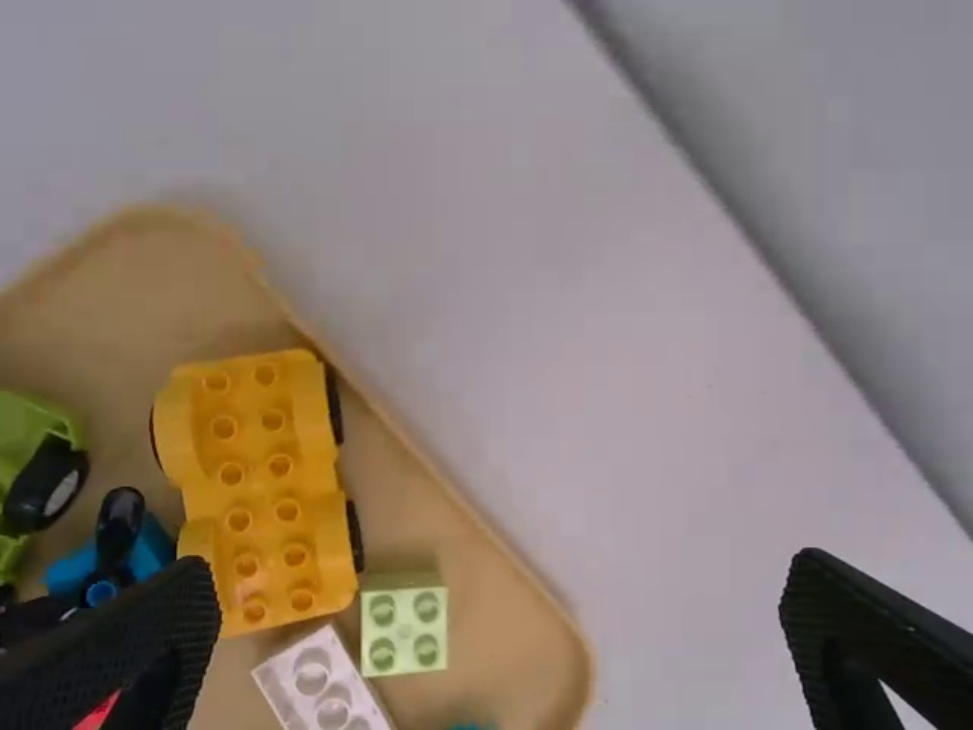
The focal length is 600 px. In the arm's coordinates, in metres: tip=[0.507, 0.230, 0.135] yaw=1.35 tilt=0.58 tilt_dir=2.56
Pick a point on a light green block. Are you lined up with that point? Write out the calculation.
Light green block: at (406, 627)
Going straight down, the gripper lands at: (419, 485)
Offset right in the picture ≈ -0.006 m
Offset up in the picture ≈ -0.052 m
Picture right, in the arm's axes = (cos(yaw), sin(yaw)) = (cos(1.35), sin(1.35)) = (0.219, 0.976)
Picture up, in the arm's axes = (-sin(yaw), cos(yaw)) = (-0.976, 0.219)
Move = offset right · picture right + offset up · picture up = -0.006 · (0.219, 0.976) + (-0.052) · (-0.976, 0.219) = (0.049, -0.017) m
New position = tip + move = (0.507, 0.230) + (0.049, -0.017) = (0.556, 0.213) m
Length of the move = √(0.049² + (-0.017)²) = 0.052 m
Lined up (within 0.02 m)? 0.052 ≥ 0.02, so no
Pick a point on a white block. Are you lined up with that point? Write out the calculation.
White block: at (323, 686)
Going straight down, the gripper lands at: (419, 485)
Offset right in the picture ≈ -0.037 m
Offset up in the picture ≈ -0.073 m
Picture right, in the arm's axes = (cos(yaw), sin(yaw)) = (cos(1.35), sin(1.35)) = (0.219, 0.976)
Picture up, in the arm's axes = (-sin(yaw), cos(yaw)) = (-0.976, 0.219)
Move = offset right · picture right + offset up · picture up = -0.037 · (0.219, 0.976) + (-0.073) · (-0.976, 0.219) = (0.063, -0.052) m
New position = tip + move = (0.507, 0.230) + (0.063, -0.052) = (0.570, 0.178) m
Length of the move = √(0.063² + (-0.052)²) = 0.082 m
Lined up (within 0.02 m)? 0.082 ≥ 0.02, so no
